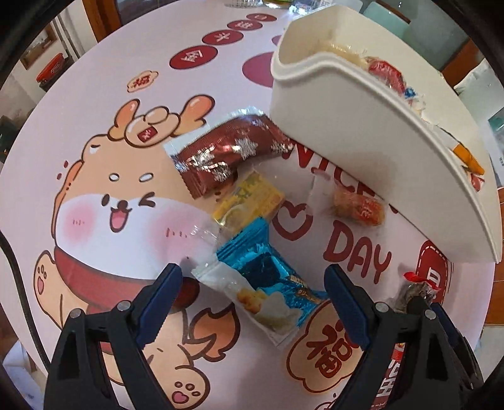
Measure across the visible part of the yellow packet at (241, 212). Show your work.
True size ≈ 4.0 cm
Edge pixels: (224, 230), (271, 184)
Size in pixels = √((271 - 224)² + (230 - 184)²) = 66 px
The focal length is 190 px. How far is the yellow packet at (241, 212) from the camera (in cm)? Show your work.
Distance = focal length × true size / size in pixels = 190 × 4.0 / 66 = 11.5 cm
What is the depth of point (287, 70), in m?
0.083
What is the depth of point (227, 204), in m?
0.116
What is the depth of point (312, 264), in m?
0.128
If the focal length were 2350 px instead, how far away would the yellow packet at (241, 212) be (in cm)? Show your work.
Distance = focal length × true size / size in pixels = 2350 × 4.0 / 66 = 142.4 cm
